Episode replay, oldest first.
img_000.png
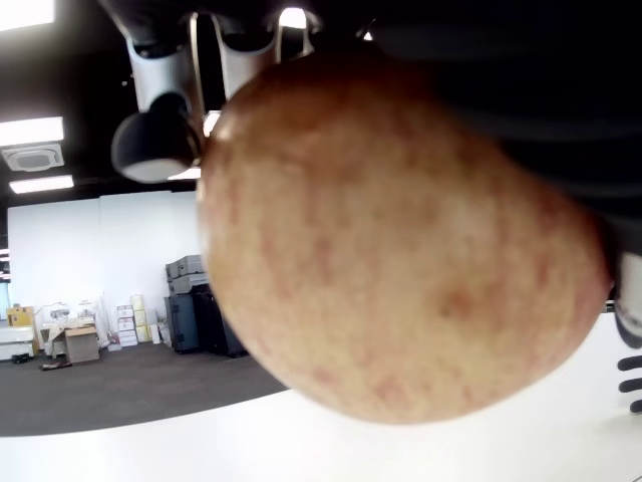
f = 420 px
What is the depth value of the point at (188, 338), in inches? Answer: Around 197.1 inches.
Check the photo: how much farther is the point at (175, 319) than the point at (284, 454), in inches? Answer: Estimated 179.8 inches.
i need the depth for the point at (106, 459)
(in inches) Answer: Depth: 15.3 inches.
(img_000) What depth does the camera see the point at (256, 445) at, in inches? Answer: About 17.1 inches.
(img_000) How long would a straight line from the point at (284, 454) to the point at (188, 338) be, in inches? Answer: They're about 195.9 inches apart.
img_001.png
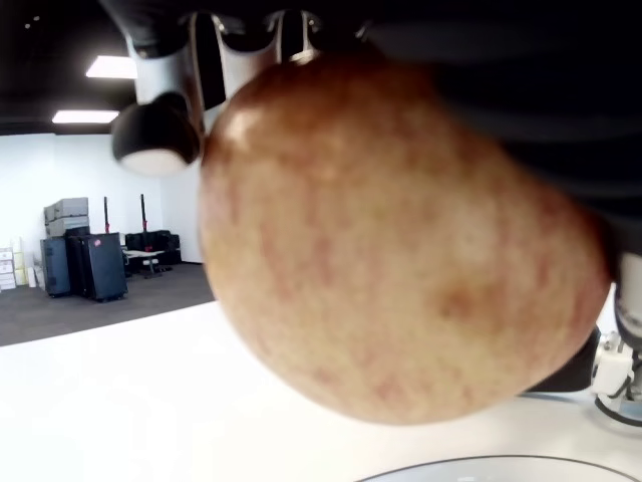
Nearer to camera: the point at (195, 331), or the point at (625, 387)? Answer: Going with the point at (625, 387).
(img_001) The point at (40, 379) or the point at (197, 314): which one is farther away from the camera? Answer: The point at (197, 314) is more distant.
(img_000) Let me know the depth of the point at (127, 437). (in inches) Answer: It's roughly 18.4 inches from the lens.
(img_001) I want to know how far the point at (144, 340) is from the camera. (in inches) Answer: Depth: 20.7 inches.
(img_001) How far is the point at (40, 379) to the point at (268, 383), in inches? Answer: Straight line: 10.6 inches.
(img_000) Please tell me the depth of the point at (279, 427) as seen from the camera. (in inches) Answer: I'd say 19.2 inches.
